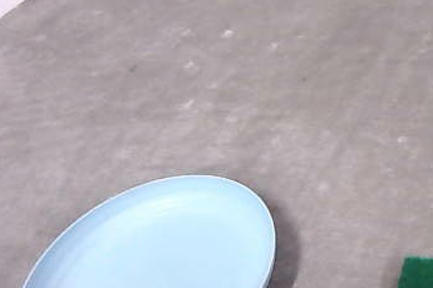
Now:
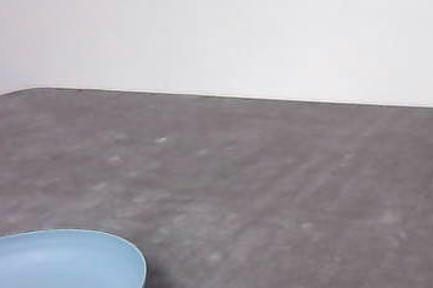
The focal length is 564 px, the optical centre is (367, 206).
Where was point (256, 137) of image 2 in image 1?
[323, 18]
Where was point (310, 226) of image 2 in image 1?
[405, 139]
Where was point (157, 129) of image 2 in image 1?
[218, 18]
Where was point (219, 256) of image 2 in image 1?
[326, 185]
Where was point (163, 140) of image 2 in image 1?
[230, 34]
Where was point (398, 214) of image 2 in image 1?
out of view
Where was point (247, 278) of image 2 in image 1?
[360, 210]
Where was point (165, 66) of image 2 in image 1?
out of view
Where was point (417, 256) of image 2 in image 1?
out of view
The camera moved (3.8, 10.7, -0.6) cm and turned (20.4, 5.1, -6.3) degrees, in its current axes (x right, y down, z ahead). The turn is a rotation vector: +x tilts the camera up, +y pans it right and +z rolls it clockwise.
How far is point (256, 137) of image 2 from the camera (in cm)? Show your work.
Same point in image 1: (323, 18)
Lens distortion: small
Corrected for the turn = (323, 18) rotated by (-20.4, -5.1, 6.3) degrees = (285, 218)
Parallax in y = 218 − 137 = 81 px
Pixels from centre = 218 − 206 = 12 px
Depth = (focal length × move down − pixels from centre × move ahead) ÷ parallax = (564 × 10.7 − 12 × (-0.6)) ÷ 81 = (6034.8 − (-7.2)) ÷ 81 = 6042 ÷ 81 = 74.6 cm
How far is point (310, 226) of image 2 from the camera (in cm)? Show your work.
Same point in image 1: (405, 139)
Lens distortion: small
Corrected for the turn = (405, 139) rotated by (-20.4, -5.1, 6.3) degrees = (351, 344)
Parallax in y = 344 − 226 = 118 px
Pixels from centre = 344 − 206 = 138 px
Depth = (focal length × move down − pixels from centre × move ahead) ÷ parallax = (564 × 10.7 − 138 × (-0.6)) ÷ 118 = (6034.8 − (-82.8)) ÷ 118 = 6117.6 ÷ 118 = 51.8 cm
